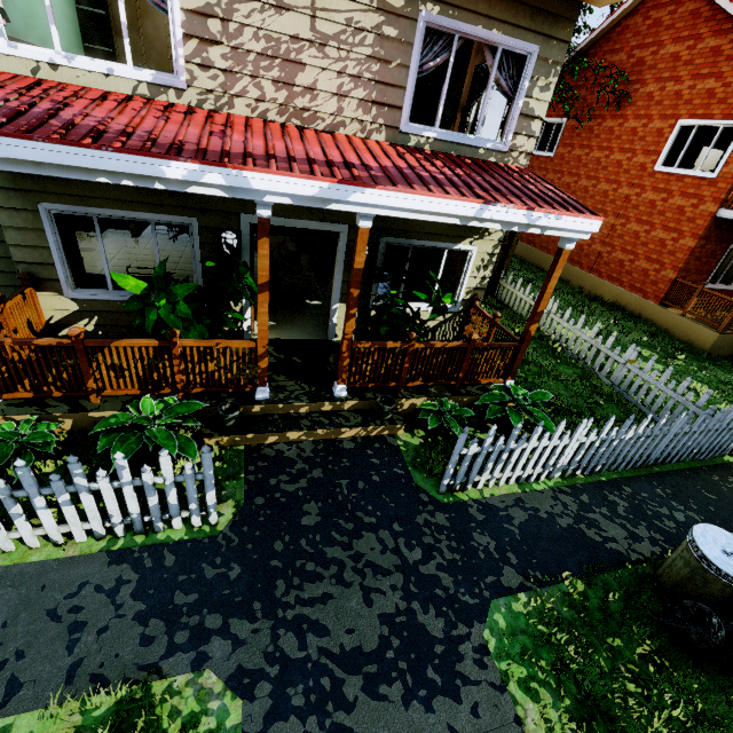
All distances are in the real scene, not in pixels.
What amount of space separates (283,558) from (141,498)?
1.73 meters

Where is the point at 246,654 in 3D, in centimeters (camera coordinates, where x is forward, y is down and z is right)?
(326, 256, -107)

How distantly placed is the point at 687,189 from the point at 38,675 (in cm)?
1692

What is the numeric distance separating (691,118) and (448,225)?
10.6 m

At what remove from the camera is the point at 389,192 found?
4.22 metres

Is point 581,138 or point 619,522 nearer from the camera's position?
point 619,522

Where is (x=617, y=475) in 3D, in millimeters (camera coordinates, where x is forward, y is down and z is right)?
(6031, 1800, 4137)

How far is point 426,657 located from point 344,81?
7049 mm

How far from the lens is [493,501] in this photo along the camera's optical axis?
5168 mm

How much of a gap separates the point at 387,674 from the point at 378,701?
8.4 inches

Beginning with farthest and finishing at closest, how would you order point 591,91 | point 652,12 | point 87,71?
point 591,91, point 652,12, point 87,71

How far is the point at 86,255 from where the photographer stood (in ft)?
29.9

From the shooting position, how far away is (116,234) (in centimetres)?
1084

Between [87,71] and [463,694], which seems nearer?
[463,694]

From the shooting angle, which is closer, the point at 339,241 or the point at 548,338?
the point at 339,241

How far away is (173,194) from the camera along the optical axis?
5.38 meters

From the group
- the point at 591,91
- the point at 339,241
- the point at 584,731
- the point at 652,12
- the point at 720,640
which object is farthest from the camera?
the point at 591,91

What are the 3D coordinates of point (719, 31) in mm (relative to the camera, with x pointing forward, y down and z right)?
(10406, -9512, 10032)

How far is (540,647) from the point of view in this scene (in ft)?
12.1

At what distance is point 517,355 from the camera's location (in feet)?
21.3

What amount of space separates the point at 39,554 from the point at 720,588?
22.9 ft

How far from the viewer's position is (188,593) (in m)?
3.60

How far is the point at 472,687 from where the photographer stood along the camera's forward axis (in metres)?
3.33
